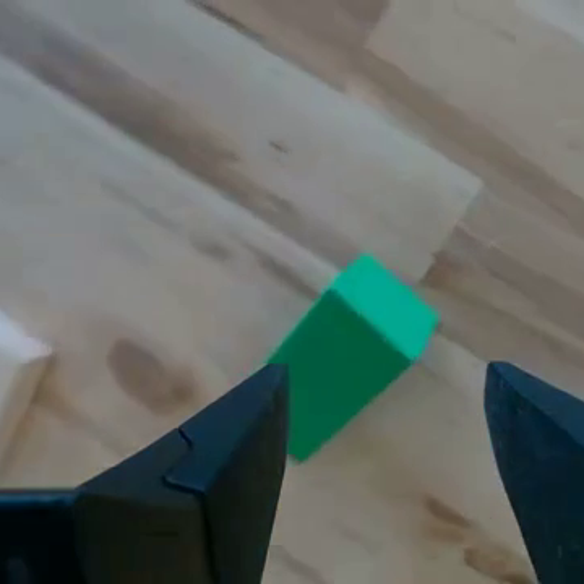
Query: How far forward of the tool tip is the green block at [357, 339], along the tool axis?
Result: 3.1 centimetres
